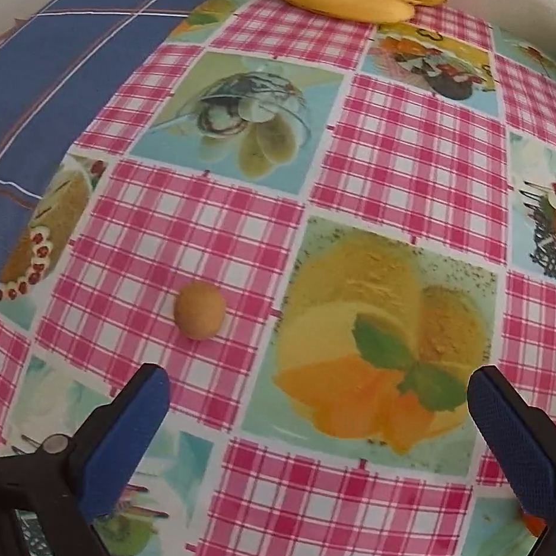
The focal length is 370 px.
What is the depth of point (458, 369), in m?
0.17
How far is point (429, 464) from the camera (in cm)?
15.2
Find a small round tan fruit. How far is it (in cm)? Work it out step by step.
Position in the image: (199, 310)
Edges: (173, 304), (225, 317)
Size in pixels = √((225 - 173)² + (317 - 304)²) = 54 px
Actual size ≈ 2.4 cm
Distance from the camera = focal length · actual size / size in pixels = 370 · 2.4 / 54 = 16.4 cm
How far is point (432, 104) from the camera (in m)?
0.25
